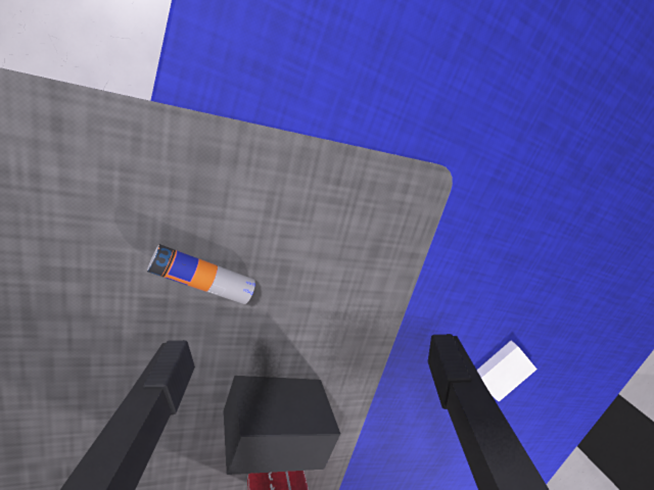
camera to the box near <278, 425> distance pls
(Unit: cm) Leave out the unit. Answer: 26.0
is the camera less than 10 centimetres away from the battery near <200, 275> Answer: no
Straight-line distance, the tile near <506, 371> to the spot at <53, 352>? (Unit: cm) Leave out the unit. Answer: 39.7
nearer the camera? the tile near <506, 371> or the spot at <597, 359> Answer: tile near <506, 371>
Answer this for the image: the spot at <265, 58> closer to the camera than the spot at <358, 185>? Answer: yes
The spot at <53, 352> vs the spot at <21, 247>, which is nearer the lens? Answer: spot at <21, 247>
